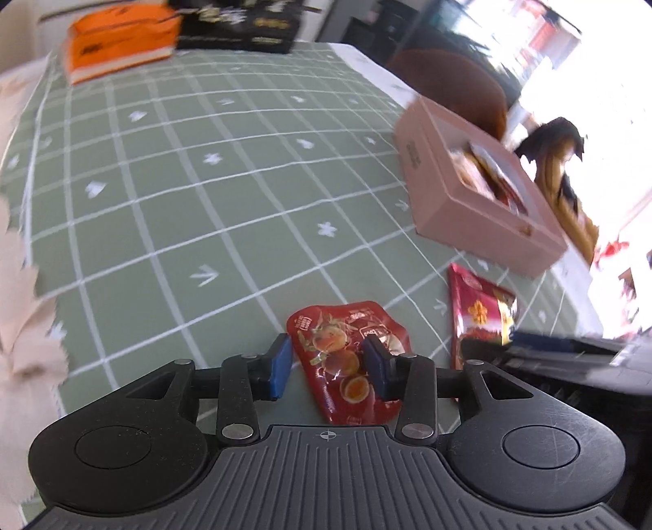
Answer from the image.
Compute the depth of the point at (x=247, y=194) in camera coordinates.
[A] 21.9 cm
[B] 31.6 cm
[A] 21.9 cm
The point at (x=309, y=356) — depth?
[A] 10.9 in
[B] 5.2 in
[B] 5.2 in
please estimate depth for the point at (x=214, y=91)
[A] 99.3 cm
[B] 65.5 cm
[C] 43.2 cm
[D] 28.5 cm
[D] 28.5 cm
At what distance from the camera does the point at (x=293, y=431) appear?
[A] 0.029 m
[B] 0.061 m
[B] 0.061 m
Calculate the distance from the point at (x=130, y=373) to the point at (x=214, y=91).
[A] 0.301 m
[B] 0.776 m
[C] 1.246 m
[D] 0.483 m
[A] 0.301 m
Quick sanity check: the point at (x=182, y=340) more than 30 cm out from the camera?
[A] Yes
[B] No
[B] No
